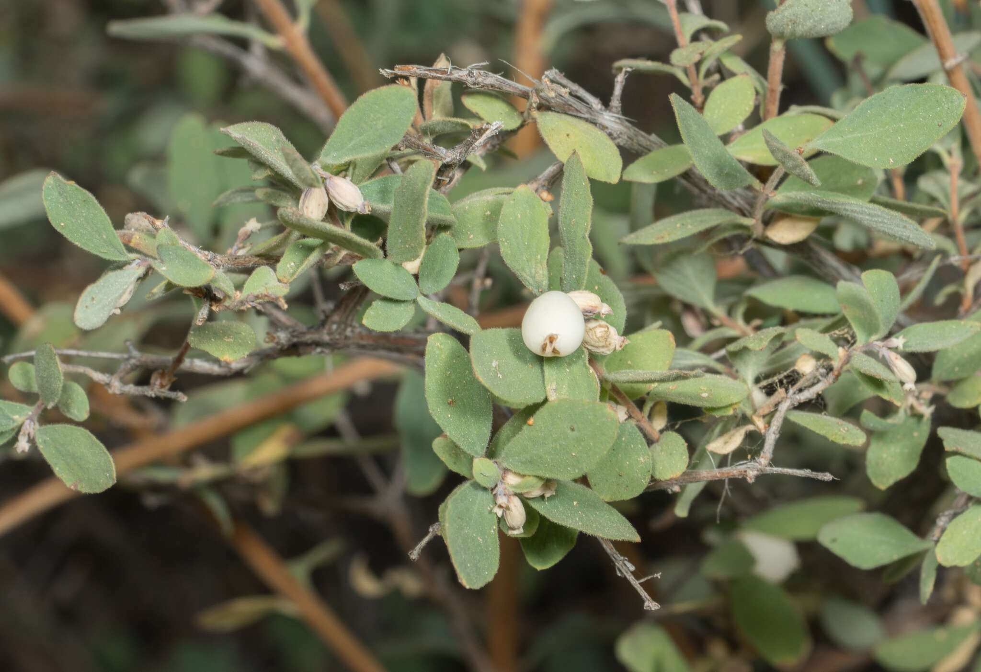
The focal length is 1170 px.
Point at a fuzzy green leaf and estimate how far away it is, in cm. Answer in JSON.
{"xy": [895, 124], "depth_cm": 11.6}
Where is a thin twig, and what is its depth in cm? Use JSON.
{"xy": [628, 573], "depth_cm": 11.6}
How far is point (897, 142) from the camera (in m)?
0.116
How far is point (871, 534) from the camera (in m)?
0.139
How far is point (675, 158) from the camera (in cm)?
12.5
